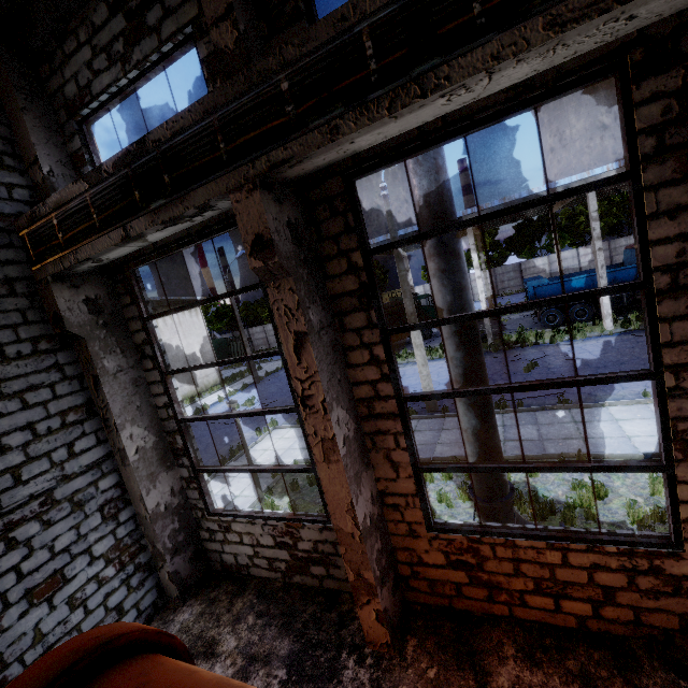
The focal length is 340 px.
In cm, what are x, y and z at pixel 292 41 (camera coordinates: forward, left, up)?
(323, 48, 285)

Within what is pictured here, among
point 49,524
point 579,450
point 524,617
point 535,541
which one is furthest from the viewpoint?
point 579,450

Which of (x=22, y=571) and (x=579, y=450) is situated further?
(x=579, y=450)

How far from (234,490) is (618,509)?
34.1 ft

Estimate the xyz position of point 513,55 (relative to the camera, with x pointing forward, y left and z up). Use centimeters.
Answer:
(263, -129, 221)

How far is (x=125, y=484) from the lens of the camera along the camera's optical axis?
6453 mm

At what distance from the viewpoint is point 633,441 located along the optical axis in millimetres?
8844

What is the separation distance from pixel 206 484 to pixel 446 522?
15.5 feet

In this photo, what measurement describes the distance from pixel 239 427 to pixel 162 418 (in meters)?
3.00

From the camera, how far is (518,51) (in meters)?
2.61

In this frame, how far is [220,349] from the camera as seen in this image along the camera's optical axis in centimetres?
4809

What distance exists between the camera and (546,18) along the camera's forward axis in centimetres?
251

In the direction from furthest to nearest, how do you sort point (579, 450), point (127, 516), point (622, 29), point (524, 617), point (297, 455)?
point (297, 455) > point (579, 450) > point (127, 516) > point (524, 617) > point (622, 29)

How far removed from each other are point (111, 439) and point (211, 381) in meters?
25.9

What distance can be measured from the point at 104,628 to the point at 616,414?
12637mm

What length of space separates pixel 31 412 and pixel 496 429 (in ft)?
24.0

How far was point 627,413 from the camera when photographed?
33.5 feet

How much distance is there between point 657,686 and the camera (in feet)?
12.4

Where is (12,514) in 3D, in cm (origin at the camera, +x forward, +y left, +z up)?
(501, 483, -248)

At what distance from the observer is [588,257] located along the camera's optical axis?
3988 cm

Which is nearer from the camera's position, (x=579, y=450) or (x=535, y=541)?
(x=535, y=541)

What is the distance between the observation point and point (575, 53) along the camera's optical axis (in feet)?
9.20
